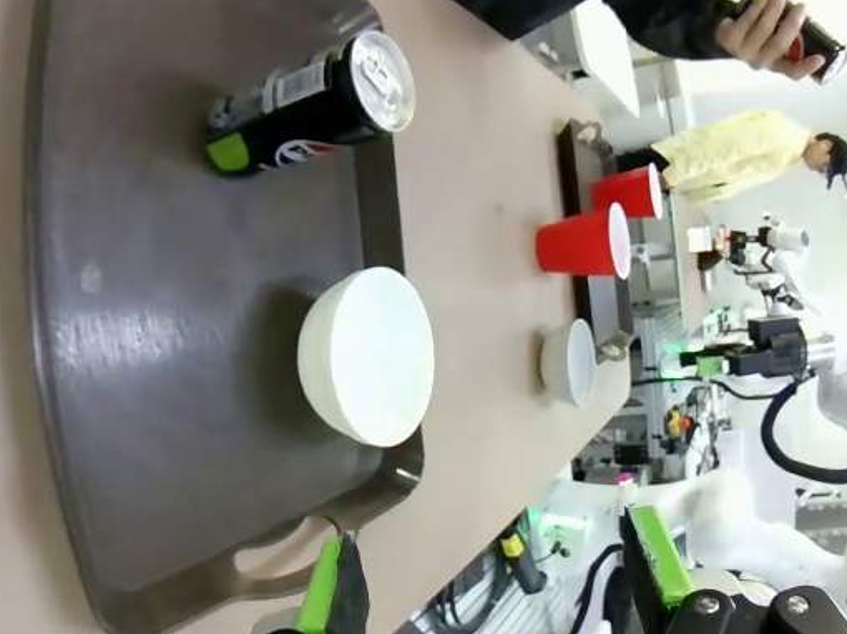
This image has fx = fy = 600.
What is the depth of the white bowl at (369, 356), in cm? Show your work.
True size ≈ 10.7 cm
Edges: (366, 269), (366, 443)
Size in pixels = 443 − 269 = 174 px
Distance = focal length × true size / size in pixels = 600 × 10.7 / 174 = 36.9 cm
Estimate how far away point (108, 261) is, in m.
0.271
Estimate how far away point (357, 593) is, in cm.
12.3
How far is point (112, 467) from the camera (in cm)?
26.6
